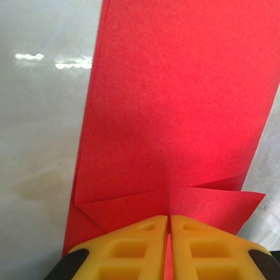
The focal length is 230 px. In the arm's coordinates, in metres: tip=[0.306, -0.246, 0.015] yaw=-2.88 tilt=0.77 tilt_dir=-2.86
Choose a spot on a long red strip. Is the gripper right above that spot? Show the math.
Long red strip: pixel (182, 105)
Where the gripper would land: (165, 223)
Error right in the picture ≈ 0.007 m
Error up in the picture ≈ 0.049 m
Picture right, in the arm's axes = (cos(yaw), sin(yaw)) = (cos(-2.88), sin(-2.88)) = (-0.966, -0.259)
Picture up, in the arm's axes = (-sin(yaw), cos(yaw)) = (0.259, -0.966)
Move = error right × picture right + error up × picture up = 0.007 × (-0.966, -0.259) + 0.049 × (0.259, -0.966) = (0.006, -0.049) m
Goal = tip + move = (0.306, -0.246) + (0.006, -0.049) = (0.312, -0.295) m
Distance to move = √(0.006² + (-0.049)²) = 0.049 m
Lined up (within 0.02 m)? 0.049 ≥ 0.02, so no
